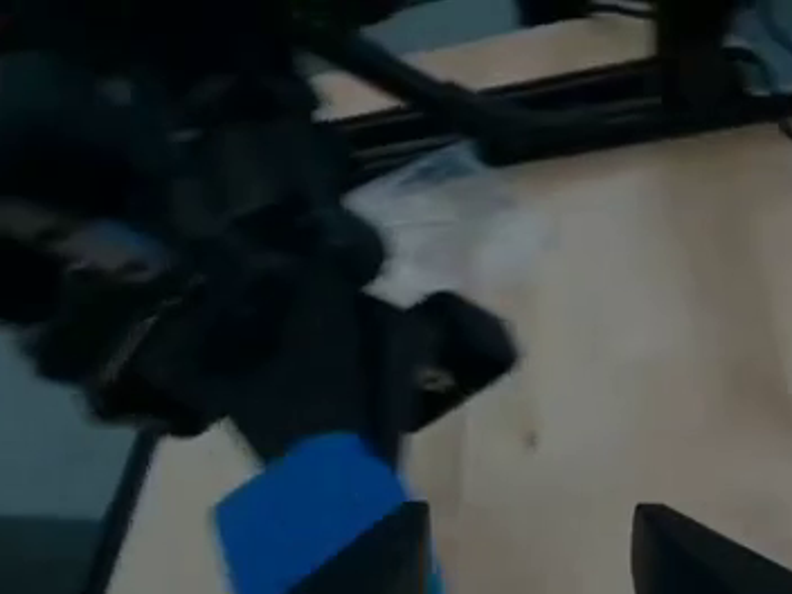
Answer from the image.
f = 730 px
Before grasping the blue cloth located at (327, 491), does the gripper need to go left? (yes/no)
Yes
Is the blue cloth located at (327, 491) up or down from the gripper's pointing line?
It's down in the gripper's frame.
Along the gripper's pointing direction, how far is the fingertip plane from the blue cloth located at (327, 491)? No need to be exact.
Estimated 6cm.
